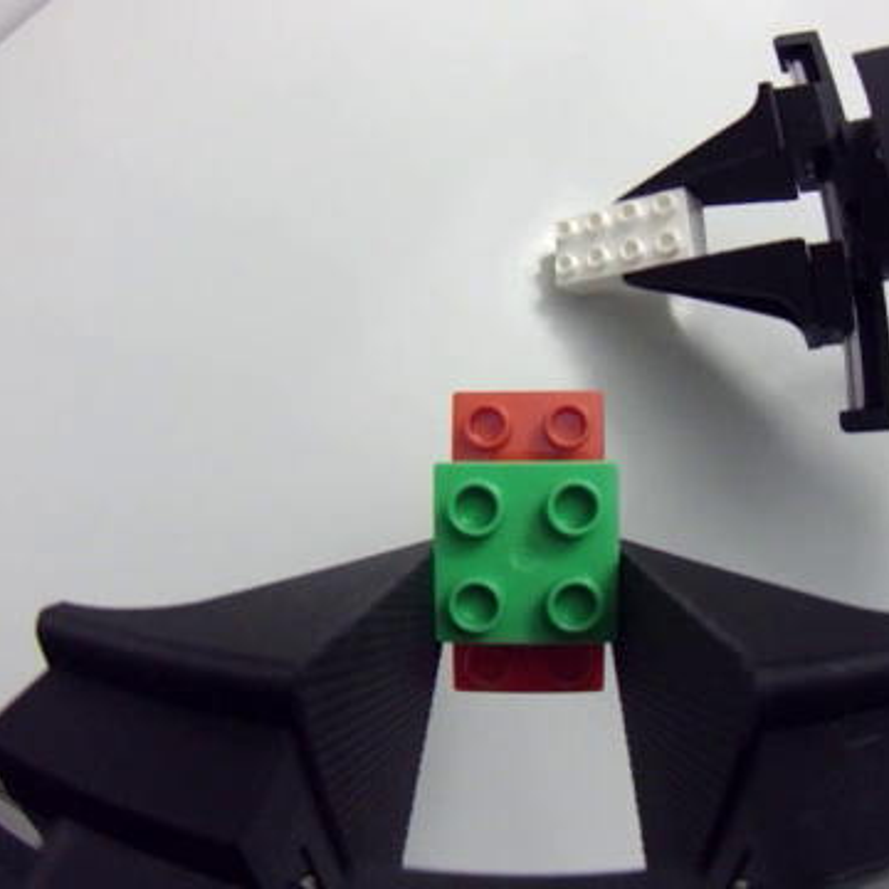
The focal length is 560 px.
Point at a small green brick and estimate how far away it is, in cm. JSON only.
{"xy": [524, 514], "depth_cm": 9.8}
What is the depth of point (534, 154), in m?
0.27
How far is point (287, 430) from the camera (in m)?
0.21
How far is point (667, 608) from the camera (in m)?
0.07
